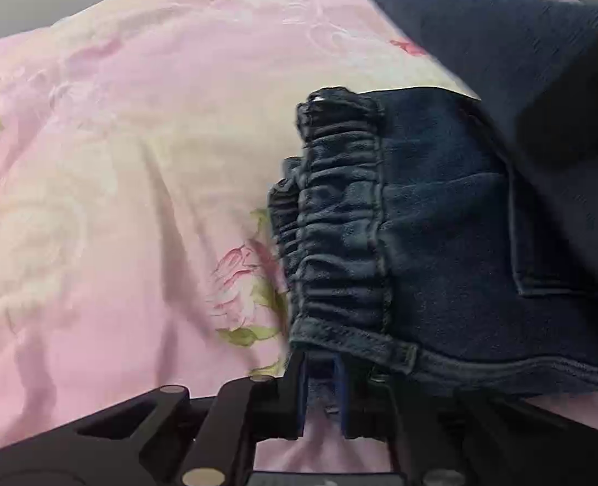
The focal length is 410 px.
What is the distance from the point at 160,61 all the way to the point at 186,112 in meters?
0.109

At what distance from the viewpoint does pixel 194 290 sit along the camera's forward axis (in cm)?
22.5

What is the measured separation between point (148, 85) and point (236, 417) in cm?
35.3

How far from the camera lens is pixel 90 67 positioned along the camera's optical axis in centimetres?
38.9

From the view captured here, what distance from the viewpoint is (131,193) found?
0.268 metres

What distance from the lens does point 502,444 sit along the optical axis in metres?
0.063

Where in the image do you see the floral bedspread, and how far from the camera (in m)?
[77,226], 0.254 m

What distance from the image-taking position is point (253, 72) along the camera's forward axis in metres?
0.350

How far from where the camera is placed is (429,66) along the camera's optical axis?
0.360m

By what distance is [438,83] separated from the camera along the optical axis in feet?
1.123

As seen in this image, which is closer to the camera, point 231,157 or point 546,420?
point 546,420

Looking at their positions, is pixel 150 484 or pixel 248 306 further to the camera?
pixel 248 306

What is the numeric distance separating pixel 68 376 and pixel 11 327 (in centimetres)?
6.1

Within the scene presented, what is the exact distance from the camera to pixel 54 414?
0.592 ft

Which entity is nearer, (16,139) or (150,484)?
(150,484)

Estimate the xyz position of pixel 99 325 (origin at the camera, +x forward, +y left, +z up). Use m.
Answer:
(0.213, 0.117, -0.046)

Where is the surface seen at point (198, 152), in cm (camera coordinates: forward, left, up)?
(28.9, 7.4, 6.7)

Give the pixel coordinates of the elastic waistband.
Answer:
[343, 232]

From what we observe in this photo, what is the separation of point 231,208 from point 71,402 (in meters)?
0.154
